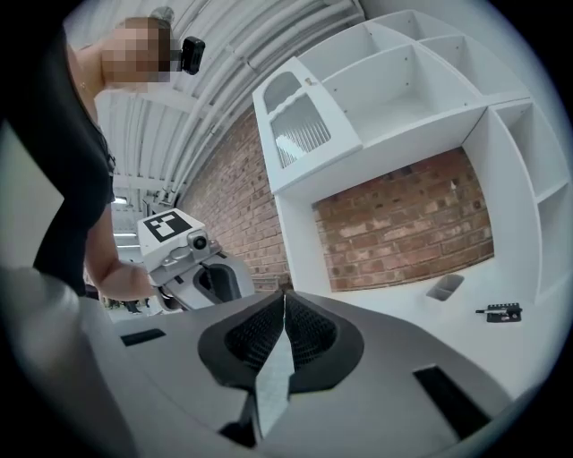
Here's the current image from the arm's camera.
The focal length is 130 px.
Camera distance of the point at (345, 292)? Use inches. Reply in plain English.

The camera is separated from the point at (345, 292) by 20.2 in.

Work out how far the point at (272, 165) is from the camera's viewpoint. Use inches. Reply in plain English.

Along the camera's viewing axis, the point at (272, 165) is 17.3 in out.

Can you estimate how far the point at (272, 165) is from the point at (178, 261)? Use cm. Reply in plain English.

The distance separating the point at (178, 261) and the point at (272, 165) is roughly 40.3 cm.

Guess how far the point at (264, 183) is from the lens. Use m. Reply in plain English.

The point at (264, 183) sits 0.921 m from the camera.

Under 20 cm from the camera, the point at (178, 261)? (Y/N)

Y

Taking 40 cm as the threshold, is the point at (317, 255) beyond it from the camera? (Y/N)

Y

